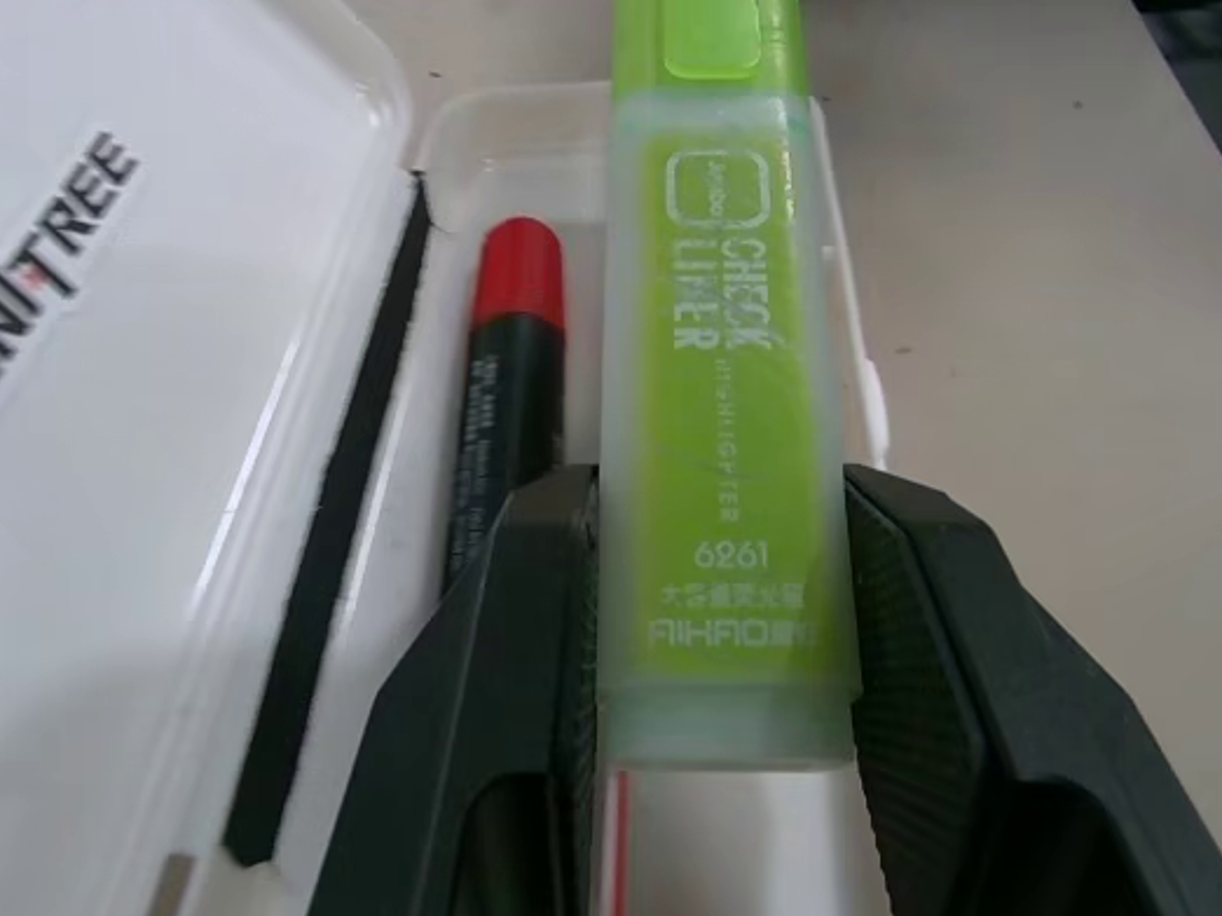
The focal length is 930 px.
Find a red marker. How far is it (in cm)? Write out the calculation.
Position in the image: (509, 376)
Edge pixels: (464, 399), (559, 409)
Size in pixels = sqrt((559 - 464)^2 + (409 - 399)^2) = 96 px
Real size ≈ 1.6 cm
Distance = focal length * real size / size in pixels = 930 * 1.6 / 96 = 15.5 cm
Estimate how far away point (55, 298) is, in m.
0.122
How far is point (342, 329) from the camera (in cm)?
16.4
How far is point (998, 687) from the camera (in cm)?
6.2
